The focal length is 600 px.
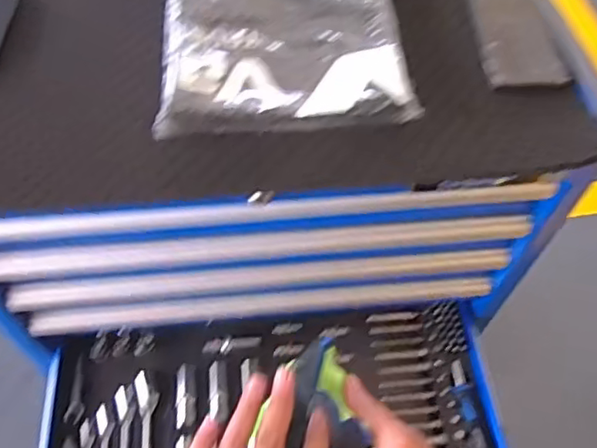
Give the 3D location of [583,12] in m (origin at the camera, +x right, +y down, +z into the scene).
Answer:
(0.987, -0.734, 2.037)

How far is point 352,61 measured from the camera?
600 millimetres

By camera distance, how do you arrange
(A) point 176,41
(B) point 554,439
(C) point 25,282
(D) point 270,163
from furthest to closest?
(B) point 554,439
(C) point 25,282
(A) point 176,41
(D) point 270,163

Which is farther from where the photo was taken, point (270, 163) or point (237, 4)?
point (237, 4)

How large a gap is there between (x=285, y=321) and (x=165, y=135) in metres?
0.420

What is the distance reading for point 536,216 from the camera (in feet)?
2.181

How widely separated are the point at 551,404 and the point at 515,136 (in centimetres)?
161.5

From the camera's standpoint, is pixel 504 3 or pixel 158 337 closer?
pixel 504 3

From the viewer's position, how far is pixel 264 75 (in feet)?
1.975

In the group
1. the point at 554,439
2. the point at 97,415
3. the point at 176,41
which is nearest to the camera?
the point at 176,41

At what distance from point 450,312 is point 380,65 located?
440 millimetres

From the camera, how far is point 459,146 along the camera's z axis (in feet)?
1.873

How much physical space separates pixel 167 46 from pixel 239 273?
12.24 inches

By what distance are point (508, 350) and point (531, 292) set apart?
0.671 ft

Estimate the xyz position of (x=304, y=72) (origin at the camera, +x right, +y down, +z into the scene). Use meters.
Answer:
(0.006, -0.156, 0.605)

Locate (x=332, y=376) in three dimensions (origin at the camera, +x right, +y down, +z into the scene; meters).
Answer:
(0.026, 0.116, 0.471)

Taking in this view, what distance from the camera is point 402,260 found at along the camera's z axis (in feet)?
2.622

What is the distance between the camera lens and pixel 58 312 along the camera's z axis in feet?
2.528

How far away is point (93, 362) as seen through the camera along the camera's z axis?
2.782 feet

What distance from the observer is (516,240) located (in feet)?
2.342

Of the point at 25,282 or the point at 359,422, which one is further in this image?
the point at 25,282

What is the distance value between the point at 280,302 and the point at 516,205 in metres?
0.368

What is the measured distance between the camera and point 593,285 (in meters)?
1.944
